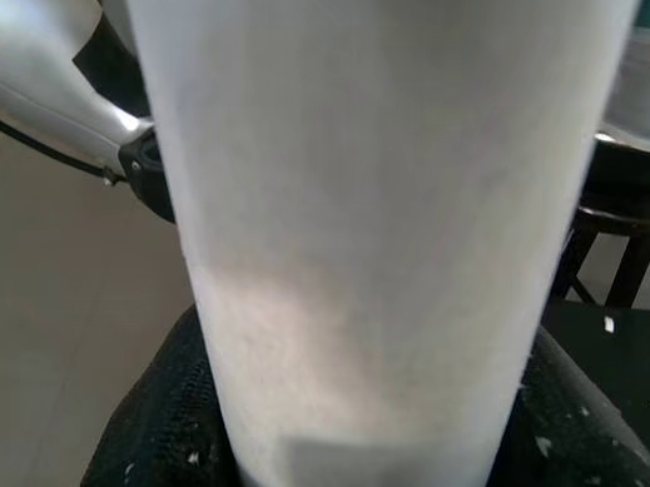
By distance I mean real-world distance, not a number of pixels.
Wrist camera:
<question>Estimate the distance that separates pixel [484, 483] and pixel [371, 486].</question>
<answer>Estimated: 1.7 cm.</answer>
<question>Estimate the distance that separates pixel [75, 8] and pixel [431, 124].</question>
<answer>Estimated: 25.1 cm.</answer>
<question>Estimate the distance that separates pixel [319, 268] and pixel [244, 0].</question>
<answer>Estimated: 2.7 cm.</answer>
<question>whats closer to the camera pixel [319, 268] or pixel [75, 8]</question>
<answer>Pixel [319, 268], by the look of it.</answer>
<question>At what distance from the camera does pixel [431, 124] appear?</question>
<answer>4.9 cm or so.</answer>
